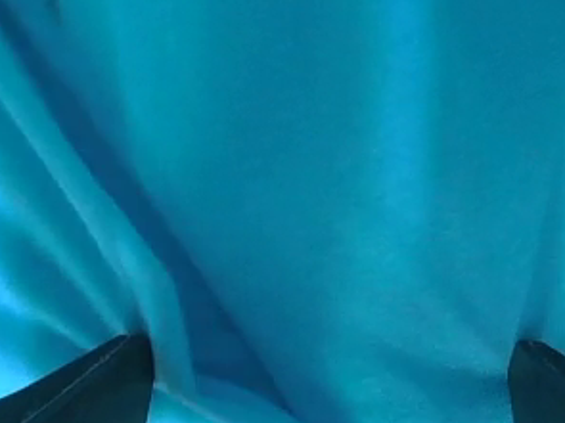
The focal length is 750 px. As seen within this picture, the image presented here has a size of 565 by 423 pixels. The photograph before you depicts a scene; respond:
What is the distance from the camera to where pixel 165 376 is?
0.494 feet

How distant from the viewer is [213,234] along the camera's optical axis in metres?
0.141

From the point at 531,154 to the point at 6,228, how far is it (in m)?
0.096

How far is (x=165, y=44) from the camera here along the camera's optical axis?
0.126m

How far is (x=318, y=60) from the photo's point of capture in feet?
0.409

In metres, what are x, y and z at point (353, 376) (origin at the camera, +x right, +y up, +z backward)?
(0.015, -0.034, -0.151)

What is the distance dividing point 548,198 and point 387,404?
5.4cm

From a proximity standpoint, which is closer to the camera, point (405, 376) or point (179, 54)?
point (179, 54)

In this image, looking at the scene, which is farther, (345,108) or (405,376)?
(405,376)

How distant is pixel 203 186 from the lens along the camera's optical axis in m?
0.137

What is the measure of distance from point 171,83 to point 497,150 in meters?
0.056

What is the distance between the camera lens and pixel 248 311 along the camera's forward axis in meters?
0.147

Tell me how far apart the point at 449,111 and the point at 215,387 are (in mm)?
74

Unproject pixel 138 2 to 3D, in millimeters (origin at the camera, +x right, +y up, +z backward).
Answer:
(-23, 33, -124)

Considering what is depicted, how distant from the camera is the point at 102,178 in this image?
0.138 metres

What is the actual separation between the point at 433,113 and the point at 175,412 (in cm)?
8.3

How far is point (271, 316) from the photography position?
0.147 metres

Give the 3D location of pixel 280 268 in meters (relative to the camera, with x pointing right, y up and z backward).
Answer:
(0.000, -0.011, -0.142)

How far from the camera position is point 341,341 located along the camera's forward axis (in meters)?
0.147

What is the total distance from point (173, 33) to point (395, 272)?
0.189 feet
